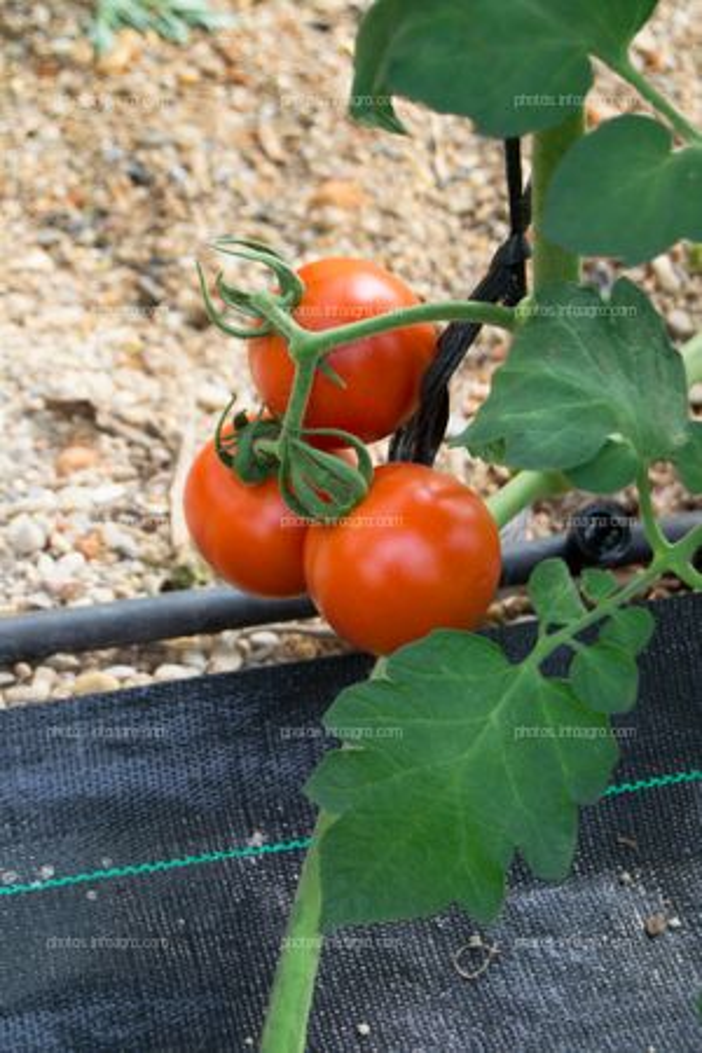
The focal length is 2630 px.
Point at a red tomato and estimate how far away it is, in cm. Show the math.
Position in the image: (405, 560)
Edges: (319, 609), (490, 515)
Apparent size = √((490 - 319)² + (609 - 515)²) = 195 px
Real size ≈ 6.8 cm
Distance from the camera = focal length × real size / apparent size = 2630 × 6.8 / 195 = 91.7 cm
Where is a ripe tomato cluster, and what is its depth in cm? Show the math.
Position in the image: (401, 508)
Edges: (317, 265), (382, 654)
Apparent size = √((382 - 317)² + (654 - 265)²) = 394 px
Real size ≈ 13.8 cm
Distance from the camera = focal length × real size / apparent size = 2630 × 13.8 / 394 = 92.1 cm
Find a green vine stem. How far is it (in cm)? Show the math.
Position in the image: (539, 188)
Edges: (546, 284), (558, 125)
Apparent size = √((558 - 546)² + (284 - 125)²) = 159 px
Real size ≈ 5.6 cm
Distance from the camera = focal length × real size / apparent size = 2630 × 5.6 / 159 = 92.6 cm
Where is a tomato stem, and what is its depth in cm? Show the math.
Position in the image: (298, 960)
Edges: (281, 1051), (321, 813)
Apparent size = √((321 - 281)² + (1051 - 813)²) = 241 px
Real size ≈ 8.3 cm
Distance from the camera = focal length × real size / apparent size = 2630 × 8.3 / 241 = 90.6 cm
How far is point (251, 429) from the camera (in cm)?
92.7
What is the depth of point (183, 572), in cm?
119.2
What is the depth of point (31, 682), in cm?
113.2
